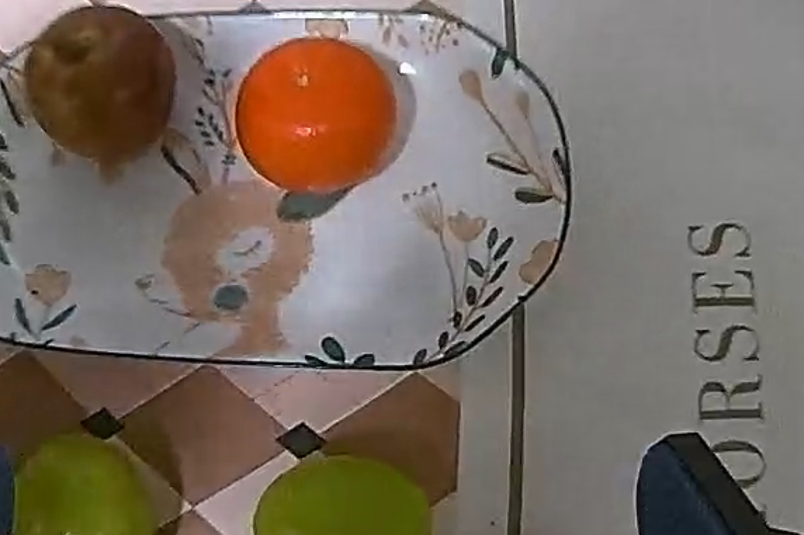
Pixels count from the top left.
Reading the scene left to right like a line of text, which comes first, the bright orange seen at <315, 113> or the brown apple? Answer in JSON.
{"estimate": "the brown apple"}

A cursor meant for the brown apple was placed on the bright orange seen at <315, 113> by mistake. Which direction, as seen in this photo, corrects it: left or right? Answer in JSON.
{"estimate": "left"}

